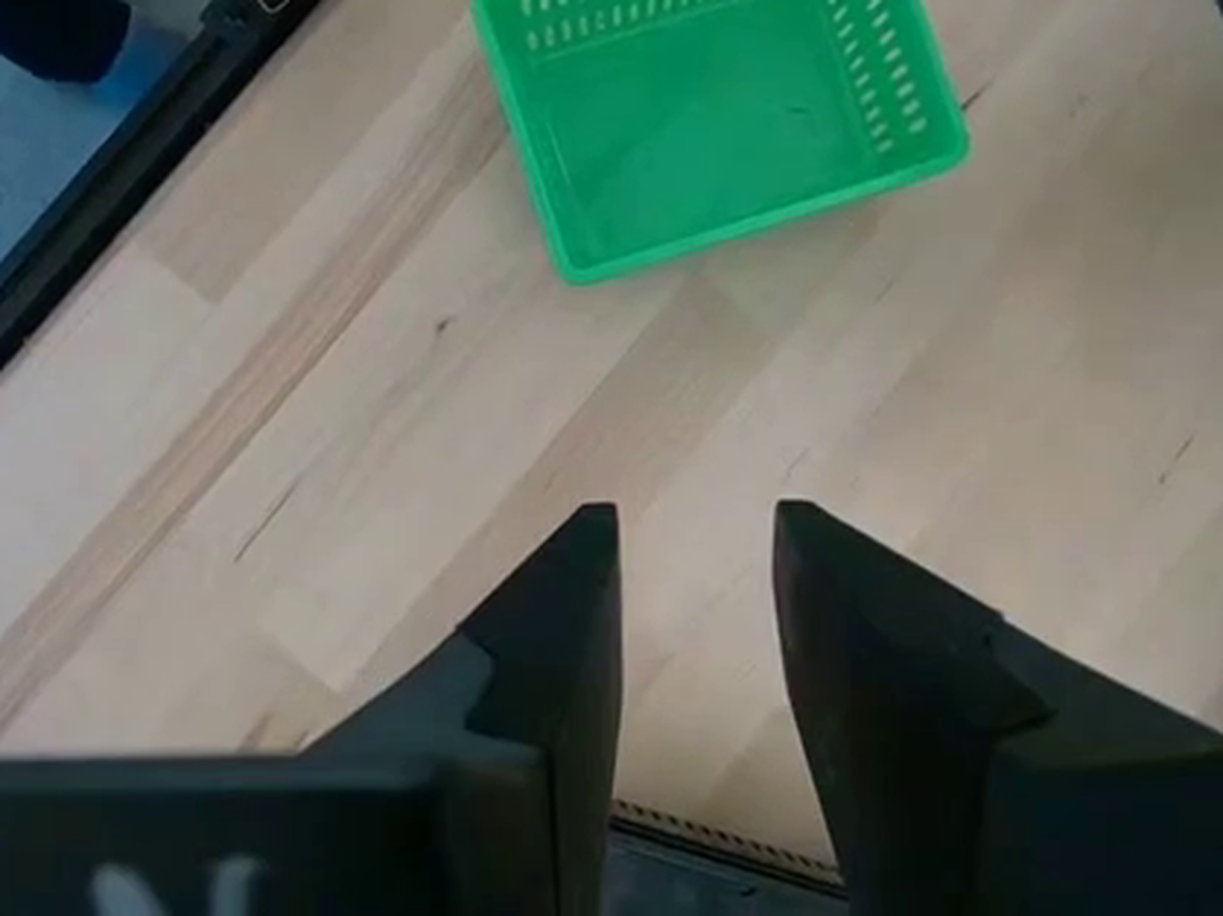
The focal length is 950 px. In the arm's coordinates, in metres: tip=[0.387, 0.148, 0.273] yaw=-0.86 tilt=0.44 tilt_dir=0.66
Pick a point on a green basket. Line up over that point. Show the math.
Green basket: at (716, 53)
Where the gripper would land: (622, 489)
Gap right in the picture ≈ 0.039 m
Gap up in the picture ≈ 0.180 m
Picture right, in the arm's axes = (cos(yaw), sin(yaw)) = (cos(-0.86), sin(-0.86)) = (0.652, -0.758)
Picture up, in the arm's axes = (-sin(yaw), cos(yaw)) = (0.758, 0.652)
Move = gap right × picture right + gap up × picture up = 0.039 × (0.652, -0.758) + 0.180 × (0.758, 0.652) = (0.162, 0.088) m
Goal = tip + move = (0.387, 0.148) + (0.162, 0.088) = (0.549, 0.236) m
Distance to move = √(0.162² + 0.088²) = 0.184 m
Already lined up (within 0.02 m)? 0.184 ≥ 0.02, so no
